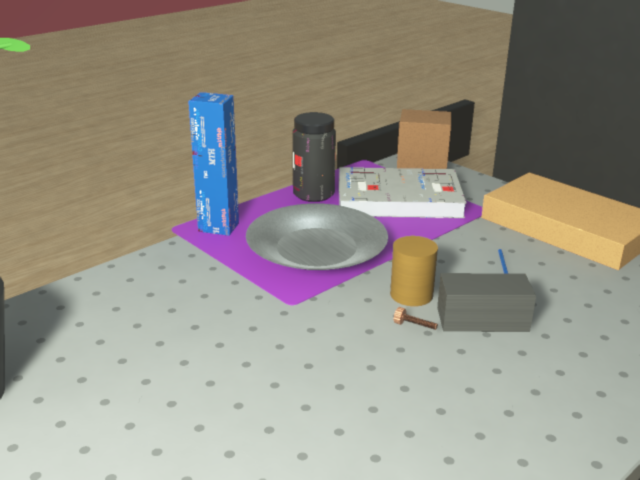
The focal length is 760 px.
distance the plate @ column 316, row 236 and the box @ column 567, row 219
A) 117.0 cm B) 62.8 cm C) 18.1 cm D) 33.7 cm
D
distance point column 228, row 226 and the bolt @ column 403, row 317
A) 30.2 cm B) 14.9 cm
A
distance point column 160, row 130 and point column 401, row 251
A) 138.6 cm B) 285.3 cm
B
